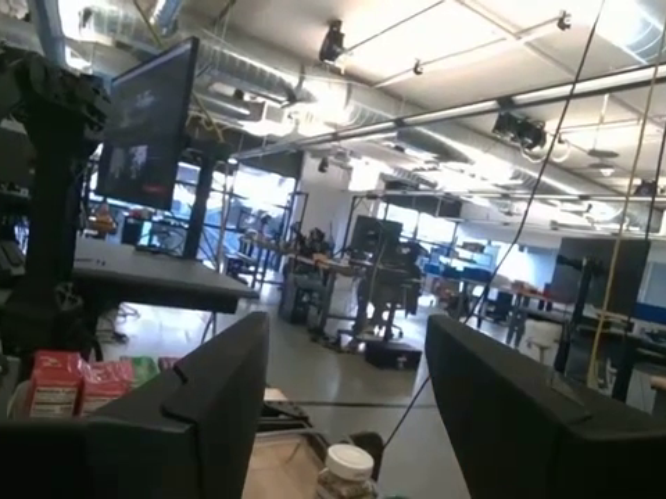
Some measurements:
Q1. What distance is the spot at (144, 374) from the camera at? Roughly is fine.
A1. 48 centimetres

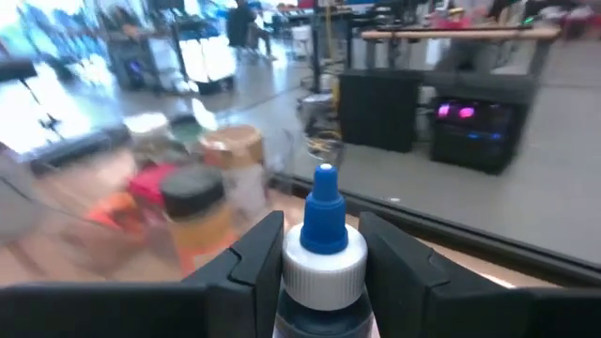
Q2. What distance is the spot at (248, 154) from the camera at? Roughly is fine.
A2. 27 centimetres

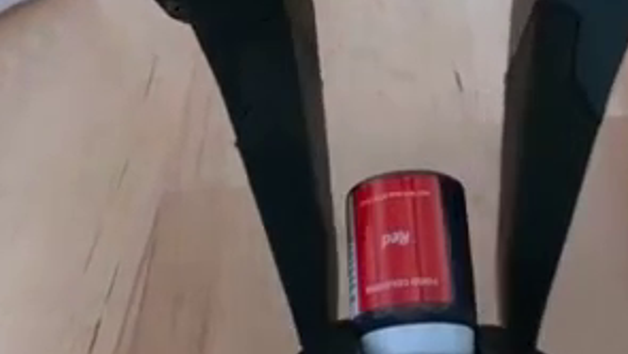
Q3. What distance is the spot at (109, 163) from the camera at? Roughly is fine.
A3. 21 centimetres

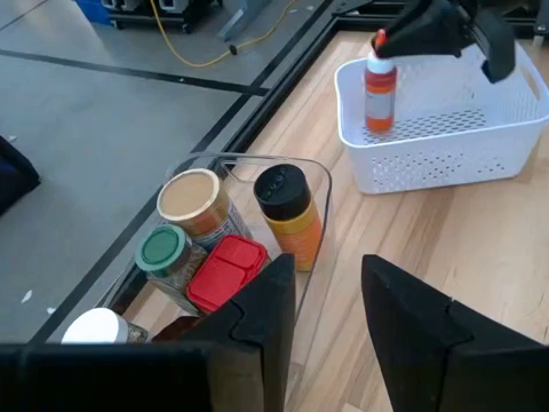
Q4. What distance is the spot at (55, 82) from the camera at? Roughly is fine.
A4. 284 centimetres

